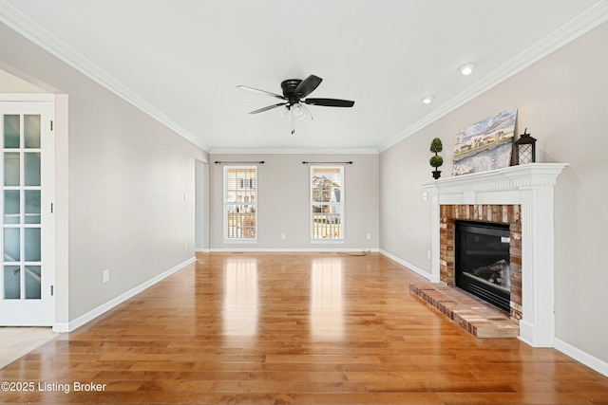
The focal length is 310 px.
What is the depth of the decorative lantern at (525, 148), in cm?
267.0
